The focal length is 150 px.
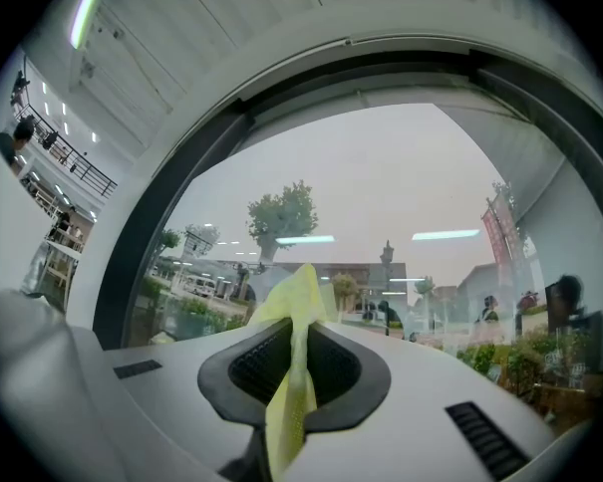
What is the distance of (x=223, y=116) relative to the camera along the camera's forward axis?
28.50 inches

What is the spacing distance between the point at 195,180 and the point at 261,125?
2.346 feet

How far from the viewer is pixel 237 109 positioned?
0.813 m

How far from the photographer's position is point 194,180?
1.940 ft

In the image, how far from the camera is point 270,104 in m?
0.838

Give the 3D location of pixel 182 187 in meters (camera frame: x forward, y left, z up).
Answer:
(0.550, 0.531, 0.239)

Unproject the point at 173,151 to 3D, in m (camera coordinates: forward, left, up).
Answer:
(0.503, 0.584, 0.409)

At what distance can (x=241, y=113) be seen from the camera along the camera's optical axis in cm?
84.8

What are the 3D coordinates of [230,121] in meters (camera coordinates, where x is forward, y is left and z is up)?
(0.776, 0.463, 0.779)

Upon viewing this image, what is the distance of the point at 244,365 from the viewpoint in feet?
0.212

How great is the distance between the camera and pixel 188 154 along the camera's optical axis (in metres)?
0.564

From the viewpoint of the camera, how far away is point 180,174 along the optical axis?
0.539 m

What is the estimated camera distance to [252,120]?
95.4 centimetres
